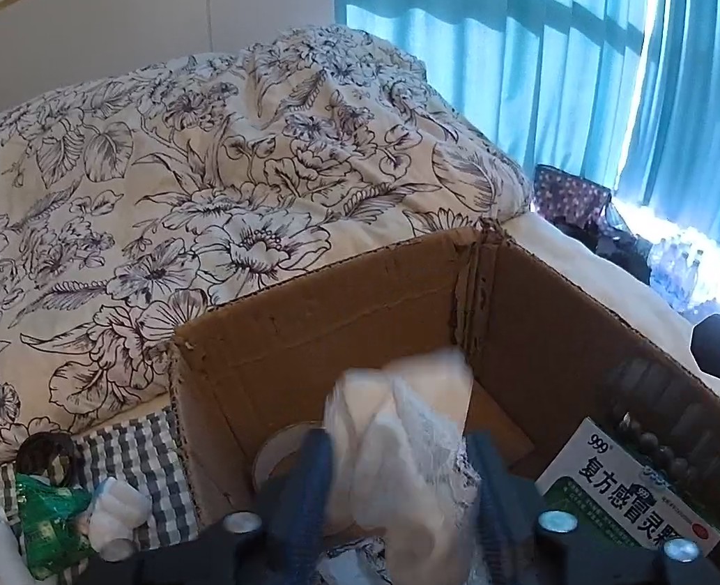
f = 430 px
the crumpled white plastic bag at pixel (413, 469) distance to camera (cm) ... 9.8
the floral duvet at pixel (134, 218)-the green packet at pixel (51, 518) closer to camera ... green packet
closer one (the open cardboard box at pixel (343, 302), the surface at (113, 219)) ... open cardboard box at pixel (343, 302)
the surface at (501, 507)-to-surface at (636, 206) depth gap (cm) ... 182.4
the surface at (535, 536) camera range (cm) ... 6.8
